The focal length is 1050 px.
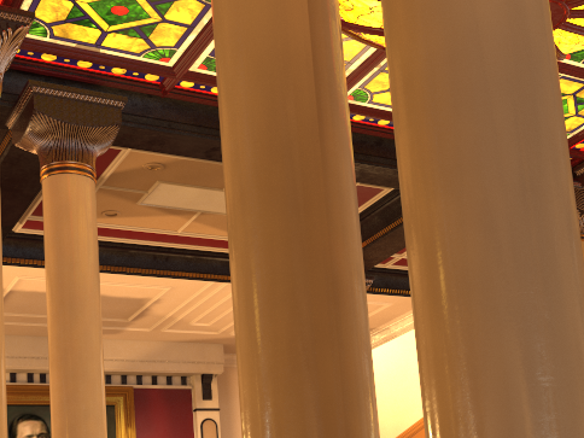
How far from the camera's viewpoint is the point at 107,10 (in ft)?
24.8

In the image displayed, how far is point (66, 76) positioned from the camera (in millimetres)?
8245

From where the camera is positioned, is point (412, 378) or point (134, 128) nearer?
point (134, 128)

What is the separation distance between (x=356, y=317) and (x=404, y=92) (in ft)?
2.48

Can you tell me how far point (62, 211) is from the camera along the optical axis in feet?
25.3

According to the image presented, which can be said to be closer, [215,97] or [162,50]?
[162,50]

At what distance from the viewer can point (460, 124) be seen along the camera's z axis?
2.02m

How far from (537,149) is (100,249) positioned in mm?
9947

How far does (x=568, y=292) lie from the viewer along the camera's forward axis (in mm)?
1919

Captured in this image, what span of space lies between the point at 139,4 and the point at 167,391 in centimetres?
965

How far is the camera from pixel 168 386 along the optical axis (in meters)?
16.2

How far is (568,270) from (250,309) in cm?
99

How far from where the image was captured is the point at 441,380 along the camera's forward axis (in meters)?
1.91

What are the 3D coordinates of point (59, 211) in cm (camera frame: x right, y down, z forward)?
(-156, -2, 772)

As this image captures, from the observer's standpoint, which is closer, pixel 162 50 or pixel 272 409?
pixel 272 409

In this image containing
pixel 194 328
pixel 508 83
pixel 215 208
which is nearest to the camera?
pixel 508 83

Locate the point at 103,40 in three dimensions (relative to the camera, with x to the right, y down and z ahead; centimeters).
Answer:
(-127, -119, 790)

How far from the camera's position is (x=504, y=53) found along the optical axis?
2.06m

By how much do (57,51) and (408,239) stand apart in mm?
6235

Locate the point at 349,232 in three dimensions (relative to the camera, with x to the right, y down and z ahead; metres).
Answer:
(0.15, 0.03, 2.79)

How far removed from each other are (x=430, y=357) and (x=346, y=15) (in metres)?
5.45

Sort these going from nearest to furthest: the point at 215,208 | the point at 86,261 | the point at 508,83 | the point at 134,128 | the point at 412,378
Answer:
the point at 508,83 → the point at 86,261 → the point at 134,128 → the point at 215,208 → the point at 412,378

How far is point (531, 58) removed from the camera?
6.81ft
